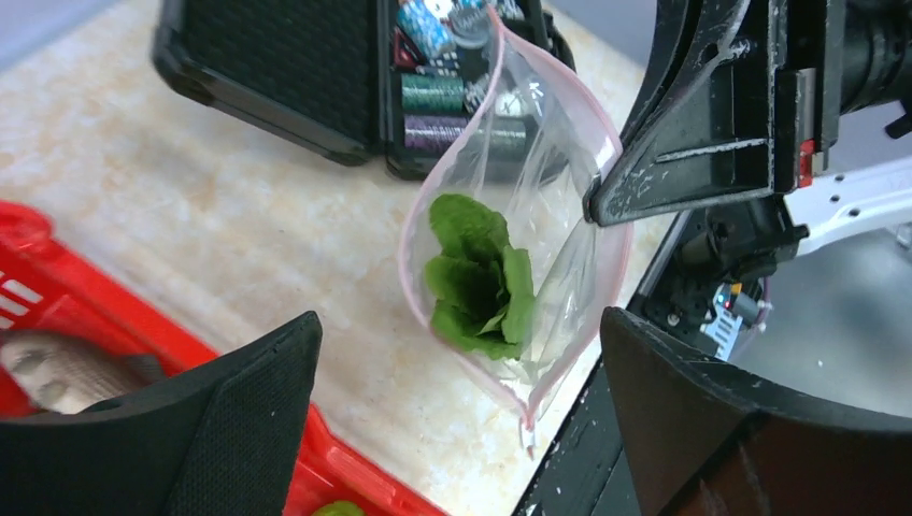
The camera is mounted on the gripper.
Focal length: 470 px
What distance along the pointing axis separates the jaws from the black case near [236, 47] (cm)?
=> 31.6 cm in the pointing direction.
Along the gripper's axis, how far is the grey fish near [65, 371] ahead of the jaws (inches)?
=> The grey fish near [65, 371] is 3.3 in ahead.
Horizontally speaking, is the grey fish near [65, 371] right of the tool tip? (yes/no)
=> No
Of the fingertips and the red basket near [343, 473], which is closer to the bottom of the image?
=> The red basket near [343, 473] is closer to the bottom edge than the fingertips.
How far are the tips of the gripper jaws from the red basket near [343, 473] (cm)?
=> I estimate 11.6 cm.
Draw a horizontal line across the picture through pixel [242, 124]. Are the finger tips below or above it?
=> In the picture, the finger tips are below pixel [242, 124].
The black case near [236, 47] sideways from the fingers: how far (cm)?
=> For the black case near [236, 47]: 19.8 cm left.
